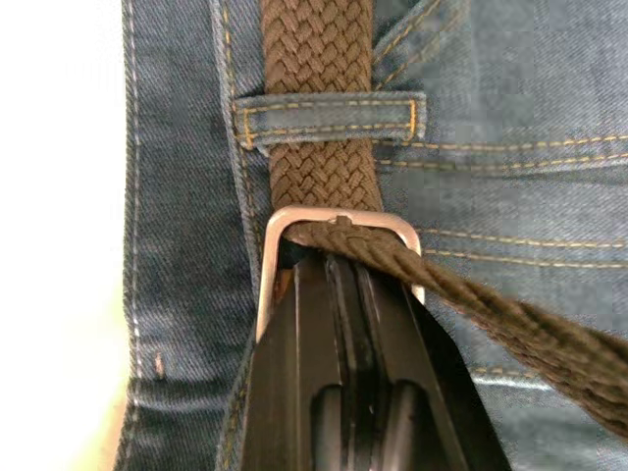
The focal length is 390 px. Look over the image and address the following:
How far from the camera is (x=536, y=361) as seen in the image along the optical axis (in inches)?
2.94

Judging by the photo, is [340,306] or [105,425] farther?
[105,425]

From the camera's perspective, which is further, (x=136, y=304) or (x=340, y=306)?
(x=136, y=304)

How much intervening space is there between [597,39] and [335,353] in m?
0.139

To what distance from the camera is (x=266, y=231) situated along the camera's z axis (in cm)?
10.5

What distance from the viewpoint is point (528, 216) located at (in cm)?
11.7

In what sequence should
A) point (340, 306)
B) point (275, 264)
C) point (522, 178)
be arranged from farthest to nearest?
point (522, 178) > point (275, 264) > point (340, 306)

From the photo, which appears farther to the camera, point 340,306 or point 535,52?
point 535,52

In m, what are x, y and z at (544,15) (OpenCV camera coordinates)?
(0.076, -0.072, 0.125)

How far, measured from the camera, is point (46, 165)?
0.376 ft

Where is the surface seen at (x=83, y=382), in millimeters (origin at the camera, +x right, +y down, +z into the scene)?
(-66, 42, 112)

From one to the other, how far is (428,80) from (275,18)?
1.89 inches

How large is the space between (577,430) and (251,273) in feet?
0.347

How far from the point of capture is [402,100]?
0.346 ft

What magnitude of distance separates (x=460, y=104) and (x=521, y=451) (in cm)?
10.5

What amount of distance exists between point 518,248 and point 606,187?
0.119 feet

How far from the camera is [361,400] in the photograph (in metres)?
0.060

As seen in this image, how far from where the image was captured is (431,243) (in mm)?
114

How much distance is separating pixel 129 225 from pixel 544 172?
0.411ft

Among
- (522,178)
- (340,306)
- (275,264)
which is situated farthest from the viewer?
(522,178)

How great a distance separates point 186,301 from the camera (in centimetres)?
10.7

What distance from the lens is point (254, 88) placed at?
104mm

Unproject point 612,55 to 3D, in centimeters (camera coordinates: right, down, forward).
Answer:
(9.9, -5.9, 12.6)
